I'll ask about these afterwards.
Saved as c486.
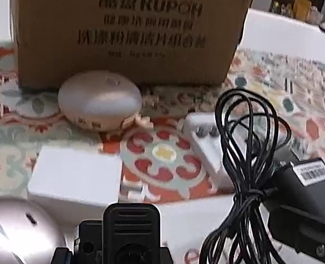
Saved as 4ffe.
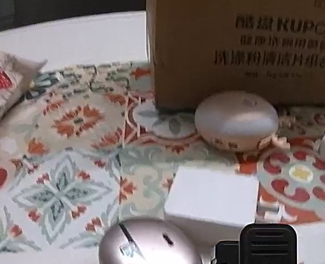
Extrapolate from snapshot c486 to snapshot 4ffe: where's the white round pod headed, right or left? Right
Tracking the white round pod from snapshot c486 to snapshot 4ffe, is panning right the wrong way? No
